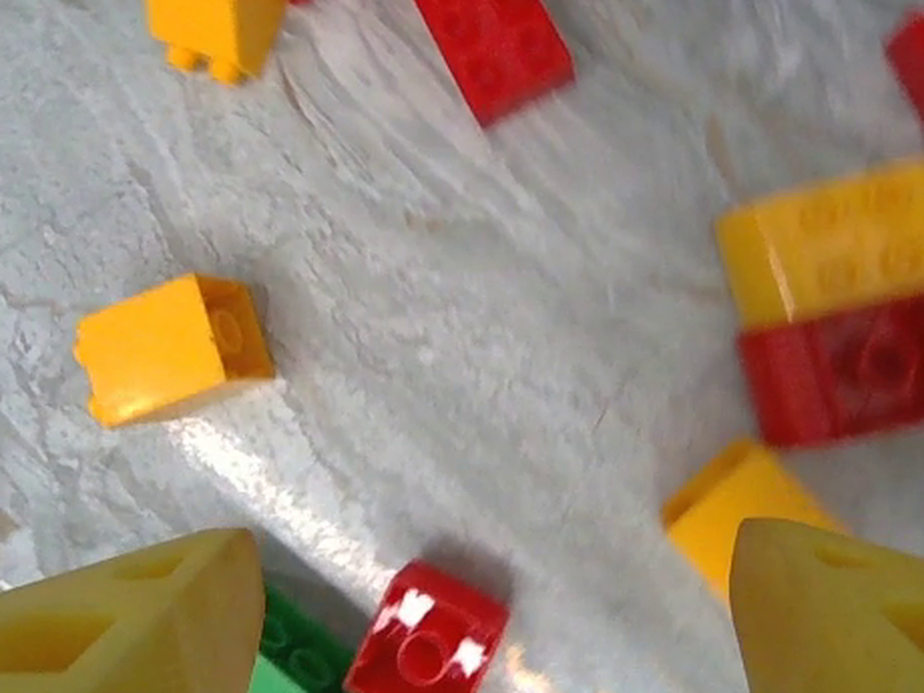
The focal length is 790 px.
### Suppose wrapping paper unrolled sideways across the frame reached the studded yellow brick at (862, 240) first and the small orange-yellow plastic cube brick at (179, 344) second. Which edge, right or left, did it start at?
right

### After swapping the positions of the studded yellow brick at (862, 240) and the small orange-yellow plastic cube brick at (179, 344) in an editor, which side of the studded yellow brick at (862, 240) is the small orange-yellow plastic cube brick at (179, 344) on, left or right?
right

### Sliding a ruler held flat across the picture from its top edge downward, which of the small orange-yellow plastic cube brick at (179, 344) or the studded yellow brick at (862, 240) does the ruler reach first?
the studded yellow brick

